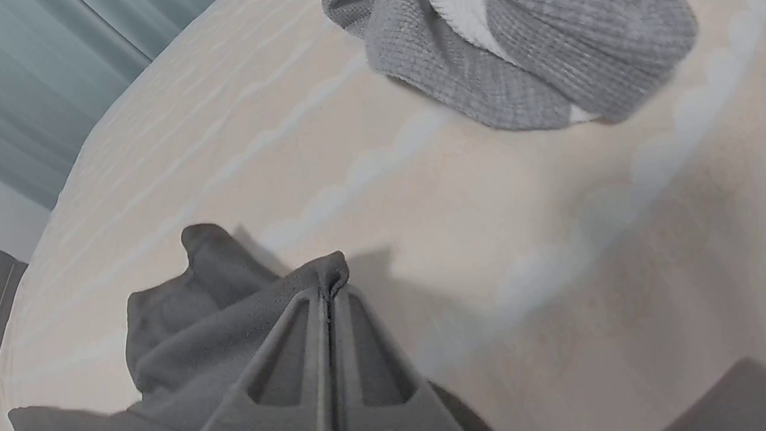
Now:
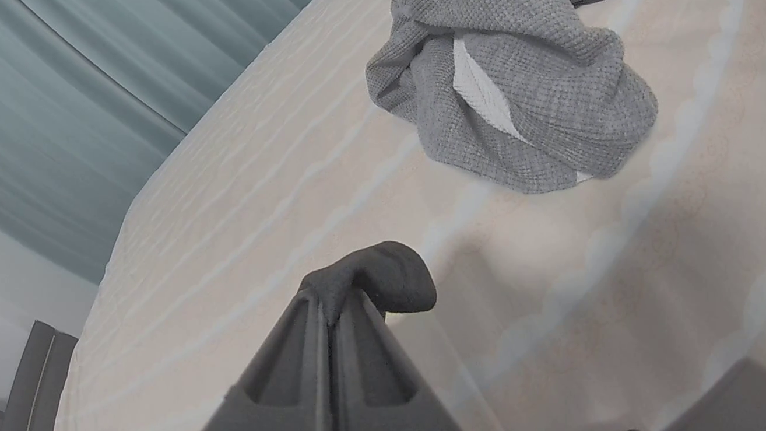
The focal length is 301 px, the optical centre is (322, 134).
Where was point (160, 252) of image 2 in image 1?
[100, 177]
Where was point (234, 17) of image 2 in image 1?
out of view
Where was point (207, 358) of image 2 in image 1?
[112, 292]
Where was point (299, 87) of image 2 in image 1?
[262, 8]
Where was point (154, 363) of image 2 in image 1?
[73, 293]
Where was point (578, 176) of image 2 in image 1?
[574, 112]
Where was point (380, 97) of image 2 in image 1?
[334, 8]
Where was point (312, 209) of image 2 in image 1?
[238, 132]
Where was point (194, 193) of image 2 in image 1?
[141, 118]
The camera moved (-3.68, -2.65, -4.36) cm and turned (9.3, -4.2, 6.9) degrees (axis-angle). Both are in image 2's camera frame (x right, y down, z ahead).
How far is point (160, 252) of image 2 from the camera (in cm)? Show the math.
Same point in image 1: (100, 177)
Lens distortion: too large to triangulate
Depth ≈ 51.1 cm
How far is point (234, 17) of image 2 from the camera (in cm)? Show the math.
Same point in image 1: out of view, so can't triangulate
Depth ≈ 117.9 cm
